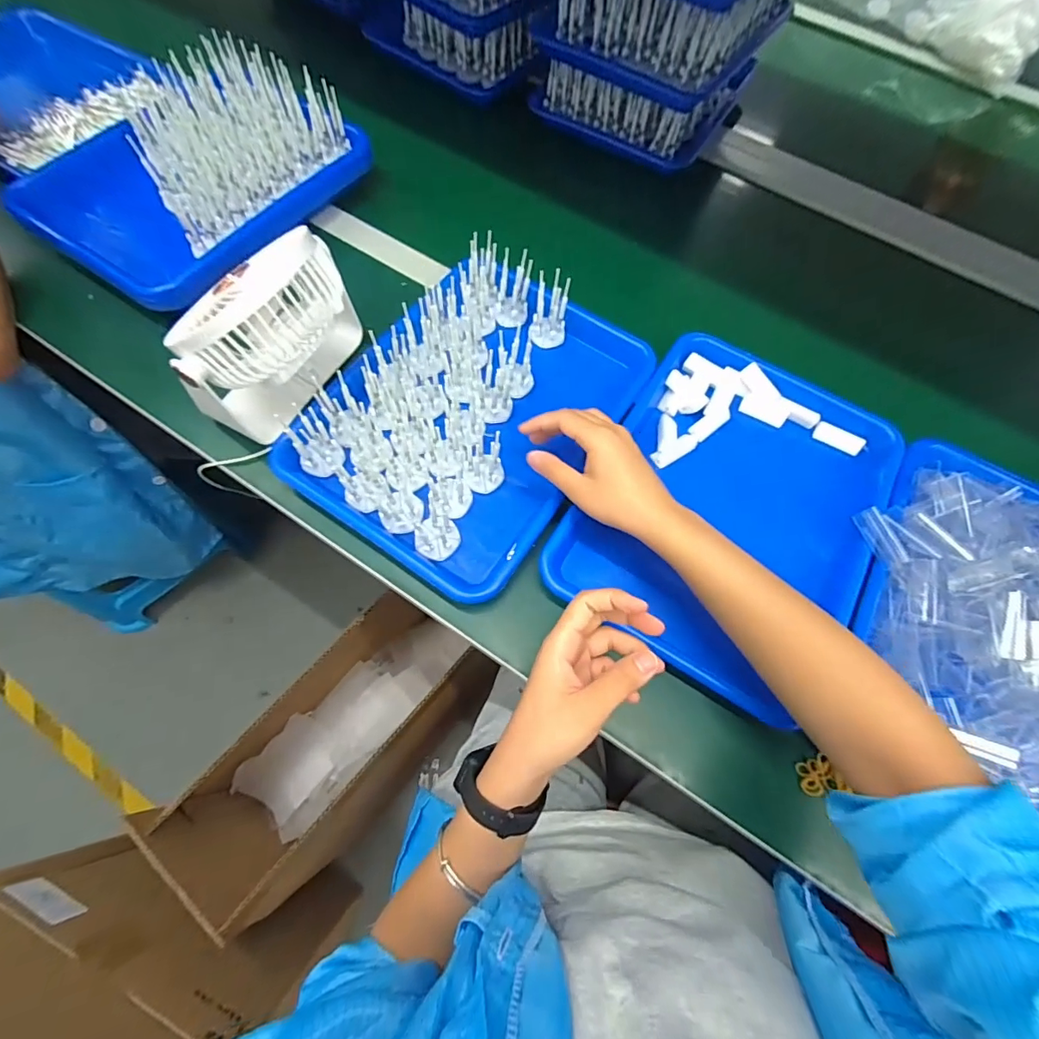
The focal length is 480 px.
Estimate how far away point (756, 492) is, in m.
0.44
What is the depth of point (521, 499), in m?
0.43
